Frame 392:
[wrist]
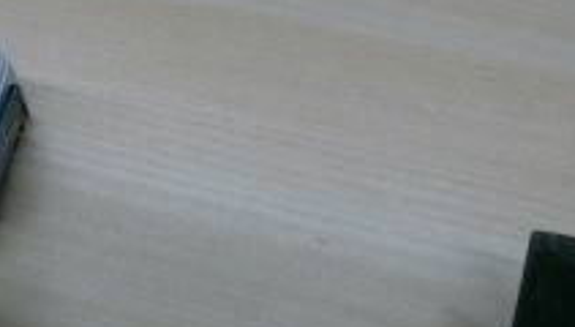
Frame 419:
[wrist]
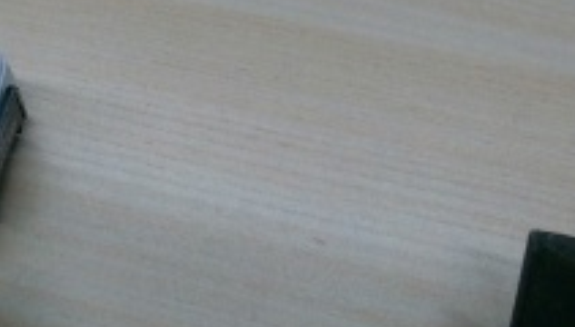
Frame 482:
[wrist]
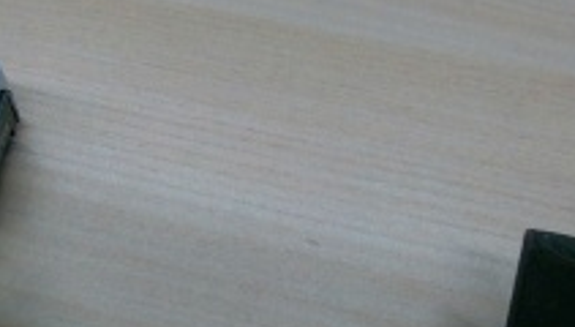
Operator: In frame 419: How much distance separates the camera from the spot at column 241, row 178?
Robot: 4.5 inches.
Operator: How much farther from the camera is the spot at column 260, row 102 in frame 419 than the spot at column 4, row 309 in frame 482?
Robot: 1.3 inches.
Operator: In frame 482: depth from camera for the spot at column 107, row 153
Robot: 4.4 inches.
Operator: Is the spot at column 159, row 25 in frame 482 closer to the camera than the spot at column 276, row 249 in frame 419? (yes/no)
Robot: No.
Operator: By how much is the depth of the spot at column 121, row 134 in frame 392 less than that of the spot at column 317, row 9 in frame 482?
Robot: 1.1 inches.
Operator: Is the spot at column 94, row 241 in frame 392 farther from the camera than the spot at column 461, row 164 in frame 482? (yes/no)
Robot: No.
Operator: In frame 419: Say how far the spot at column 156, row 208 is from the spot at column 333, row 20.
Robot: 2.5 inches.
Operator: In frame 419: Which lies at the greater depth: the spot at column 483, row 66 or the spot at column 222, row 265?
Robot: The spot at column 483, row 66.
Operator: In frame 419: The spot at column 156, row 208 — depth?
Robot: 4.2 inches.
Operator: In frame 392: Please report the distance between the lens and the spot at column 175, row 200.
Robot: 4.3 inches.
